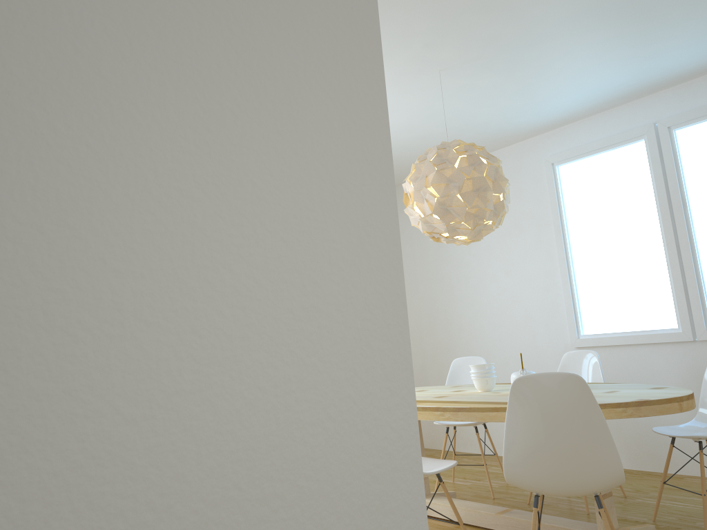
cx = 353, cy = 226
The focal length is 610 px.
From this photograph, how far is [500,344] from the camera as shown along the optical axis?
5.45 meters

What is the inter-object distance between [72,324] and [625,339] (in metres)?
4.83

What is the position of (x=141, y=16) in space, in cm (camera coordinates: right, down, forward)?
(-12, -12, 34)

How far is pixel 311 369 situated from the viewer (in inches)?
14.2

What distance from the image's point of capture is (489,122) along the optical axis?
191 inches

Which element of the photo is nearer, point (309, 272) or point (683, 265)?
point (309, 272)

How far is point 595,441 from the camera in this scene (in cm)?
221

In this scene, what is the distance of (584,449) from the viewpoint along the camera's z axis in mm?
2211

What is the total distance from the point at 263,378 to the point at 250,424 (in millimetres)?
25

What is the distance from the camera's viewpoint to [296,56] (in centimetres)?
40

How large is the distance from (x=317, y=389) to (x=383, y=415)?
5 centimetres

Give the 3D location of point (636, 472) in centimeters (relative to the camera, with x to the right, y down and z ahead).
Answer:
(203, 177, 439)

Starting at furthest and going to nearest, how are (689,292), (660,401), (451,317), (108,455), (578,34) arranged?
1. (451,317)
2. (689,292)
3. (578,34)
4. (660,401)
5. (108,455)

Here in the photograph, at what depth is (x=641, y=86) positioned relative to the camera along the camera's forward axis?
4.37 metres

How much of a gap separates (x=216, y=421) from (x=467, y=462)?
5.38 m

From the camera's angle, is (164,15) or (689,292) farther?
(689,292)

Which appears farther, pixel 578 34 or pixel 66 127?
pixel 578 34

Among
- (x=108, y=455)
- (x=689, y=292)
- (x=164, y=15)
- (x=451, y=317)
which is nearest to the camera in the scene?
(x=108, y=455)

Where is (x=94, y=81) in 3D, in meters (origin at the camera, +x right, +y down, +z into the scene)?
(-0.13, -0.07, 0.31)

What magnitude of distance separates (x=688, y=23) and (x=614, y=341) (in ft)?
7.57

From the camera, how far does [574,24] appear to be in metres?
3.40

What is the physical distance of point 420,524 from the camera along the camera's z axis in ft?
1.28

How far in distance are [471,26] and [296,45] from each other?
10.4 ft
